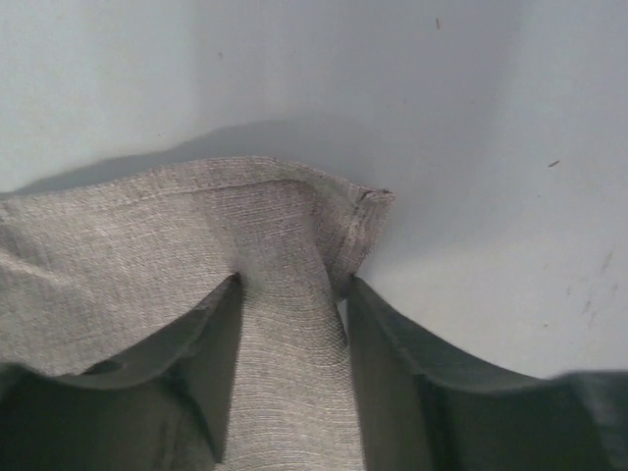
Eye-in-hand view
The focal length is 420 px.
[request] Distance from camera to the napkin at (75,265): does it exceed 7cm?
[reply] yes
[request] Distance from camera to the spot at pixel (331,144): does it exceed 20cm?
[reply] no
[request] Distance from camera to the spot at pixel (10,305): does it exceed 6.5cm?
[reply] yes
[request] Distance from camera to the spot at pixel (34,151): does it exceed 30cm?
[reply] no
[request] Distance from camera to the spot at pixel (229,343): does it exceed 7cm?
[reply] yes
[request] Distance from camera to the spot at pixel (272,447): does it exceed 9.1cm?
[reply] yes
